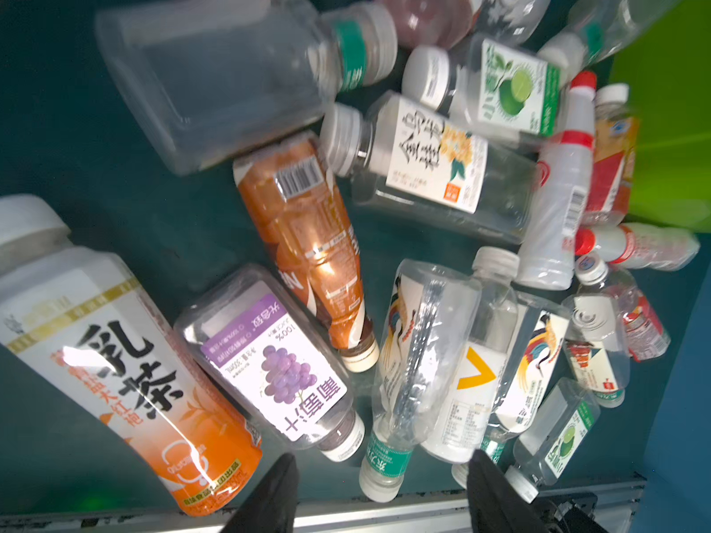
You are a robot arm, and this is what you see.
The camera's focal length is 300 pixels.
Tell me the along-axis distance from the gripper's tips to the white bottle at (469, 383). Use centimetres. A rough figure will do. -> 13 centimetres
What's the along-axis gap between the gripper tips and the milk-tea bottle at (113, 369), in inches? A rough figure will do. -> 2 inches
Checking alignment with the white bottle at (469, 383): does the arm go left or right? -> Right
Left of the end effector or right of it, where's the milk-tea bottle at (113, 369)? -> Left
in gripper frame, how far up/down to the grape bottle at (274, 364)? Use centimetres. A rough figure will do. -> 5 centimetres down
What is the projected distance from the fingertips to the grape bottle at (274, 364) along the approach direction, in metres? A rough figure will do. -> 0.10 metres
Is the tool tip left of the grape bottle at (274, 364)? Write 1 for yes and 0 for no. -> 0
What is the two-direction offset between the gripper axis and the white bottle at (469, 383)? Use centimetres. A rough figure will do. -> 8 centimetres right; 10 centimetres down
